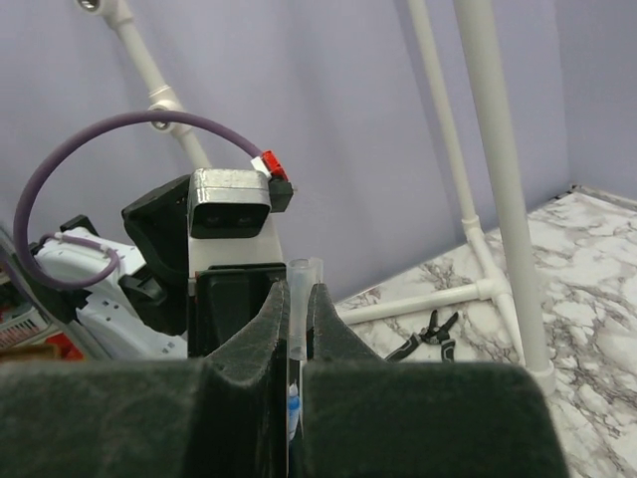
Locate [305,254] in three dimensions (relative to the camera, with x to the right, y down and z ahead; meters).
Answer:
(-0.033, 0.025, 0.778)

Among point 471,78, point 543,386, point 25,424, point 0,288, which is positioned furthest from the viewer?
point 0,288

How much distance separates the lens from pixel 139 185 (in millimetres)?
653

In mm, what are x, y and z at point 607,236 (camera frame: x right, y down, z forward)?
(495, -9, 667)

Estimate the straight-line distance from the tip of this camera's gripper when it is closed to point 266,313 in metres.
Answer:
0.04

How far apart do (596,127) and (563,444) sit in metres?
0.62

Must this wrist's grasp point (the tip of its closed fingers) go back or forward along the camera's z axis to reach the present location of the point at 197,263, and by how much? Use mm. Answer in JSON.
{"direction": "forward", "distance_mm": 82}

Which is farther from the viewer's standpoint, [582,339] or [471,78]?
[582,339]

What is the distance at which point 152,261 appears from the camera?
294 mm

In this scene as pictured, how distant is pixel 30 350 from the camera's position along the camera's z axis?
205.7 cm

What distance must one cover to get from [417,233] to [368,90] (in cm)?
30.7

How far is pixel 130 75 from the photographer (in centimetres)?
58.5

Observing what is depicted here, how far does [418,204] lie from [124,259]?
0.57m

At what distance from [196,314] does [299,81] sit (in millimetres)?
527

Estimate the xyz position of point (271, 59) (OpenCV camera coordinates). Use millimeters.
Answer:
(-81, -295, 627)

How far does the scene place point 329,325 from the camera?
0.10m

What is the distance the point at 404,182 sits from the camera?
2.514ft

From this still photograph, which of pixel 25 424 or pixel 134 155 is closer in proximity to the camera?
pixel 25 424

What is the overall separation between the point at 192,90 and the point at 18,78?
23.9 cm

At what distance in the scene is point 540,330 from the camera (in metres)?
0.42

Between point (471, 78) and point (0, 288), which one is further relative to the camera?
point (0, 288)

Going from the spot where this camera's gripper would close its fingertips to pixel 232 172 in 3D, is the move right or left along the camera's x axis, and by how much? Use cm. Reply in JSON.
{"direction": "left", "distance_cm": 4.3}

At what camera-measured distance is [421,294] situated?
717 millimetres

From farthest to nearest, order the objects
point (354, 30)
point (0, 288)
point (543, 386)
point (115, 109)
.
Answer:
point (0, 288) > point (354, 30) > point (115, 109) > point (543, 386)

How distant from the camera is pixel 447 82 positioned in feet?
2.30

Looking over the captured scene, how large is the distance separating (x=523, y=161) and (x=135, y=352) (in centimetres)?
80.9

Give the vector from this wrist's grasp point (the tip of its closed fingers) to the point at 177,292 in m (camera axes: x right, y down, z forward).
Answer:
(-0.118, 0.024, 0.185)
